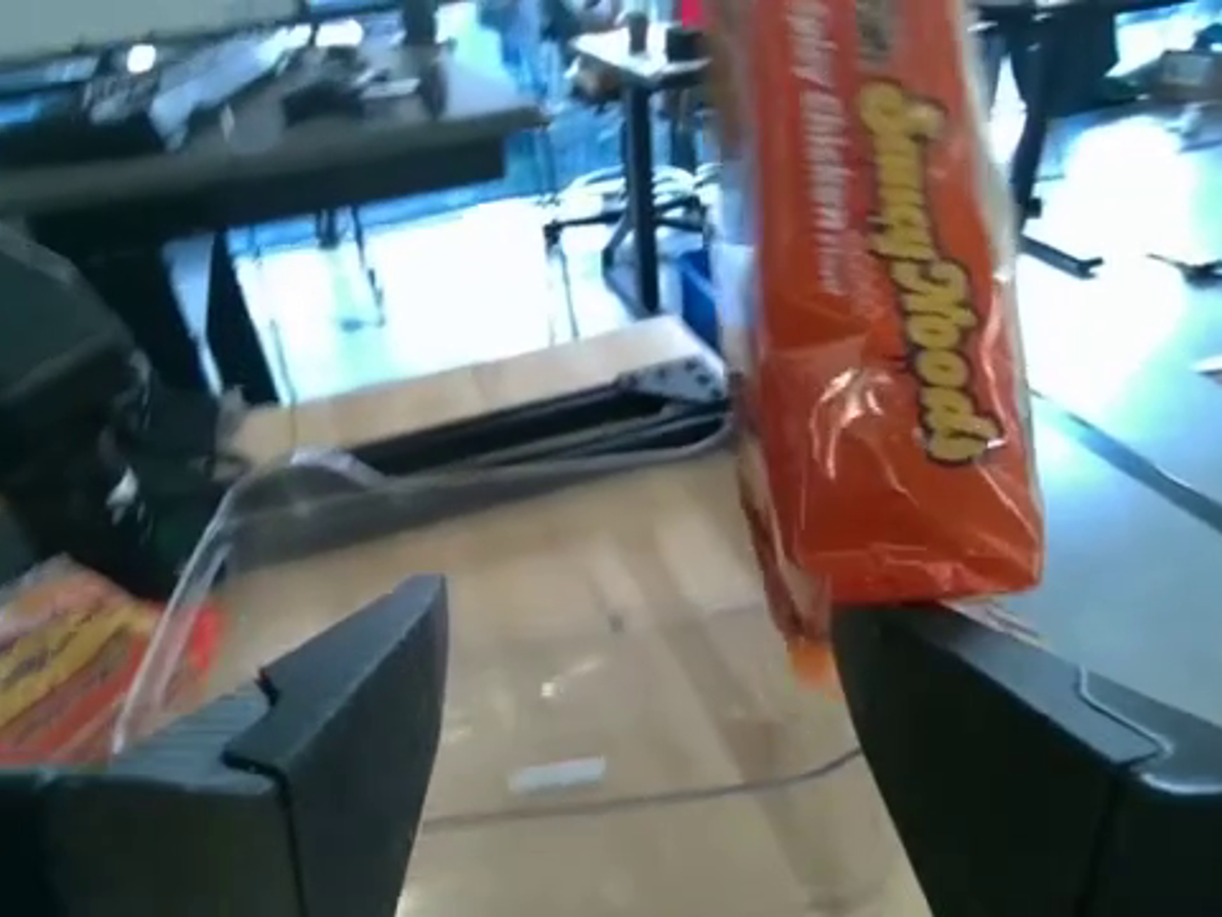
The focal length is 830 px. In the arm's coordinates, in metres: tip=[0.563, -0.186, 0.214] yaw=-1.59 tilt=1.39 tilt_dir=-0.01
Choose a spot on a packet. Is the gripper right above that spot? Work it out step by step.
Packet: at (871, 329)
Going straight down, the gripper lands: below the image
Error right in the image: about 0.026 m
Error up in the image: about 0.003 m
Image right, in the arm's axes = (cos(yaw), sin(yaw)) = (cos(-1.59), sin(-1.59)) = (-0.019, -1.000)
Image up, in the arm's axes = (-sin(yaw), cos(yaw)) = (1.000, -0.019)
Move = error right * image right + error up * image up = 0.026 * (-0.019, -1.000) + 0.003 * (1.000, -0.019) = (0.003, -0.026) m
Target = tip + move = (0.563, -0.186) + (0.003, -0.026) = (0.566, -0.212) m
Distance to move = sqrt(0.003^2 + (-0.026)^2) = 0.026 m
Lined up (within 0.02 m)? 0.026 >= 0.02, so no
